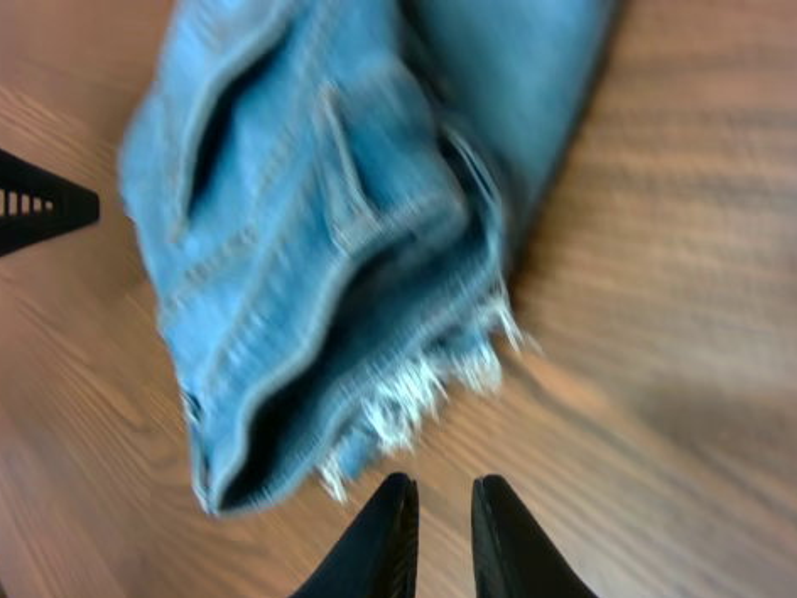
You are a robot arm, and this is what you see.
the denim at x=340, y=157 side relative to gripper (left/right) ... Left
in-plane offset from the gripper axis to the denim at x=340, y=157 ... 3 cm left and 4 cm up
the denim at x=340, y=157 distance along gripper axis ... 11 cm
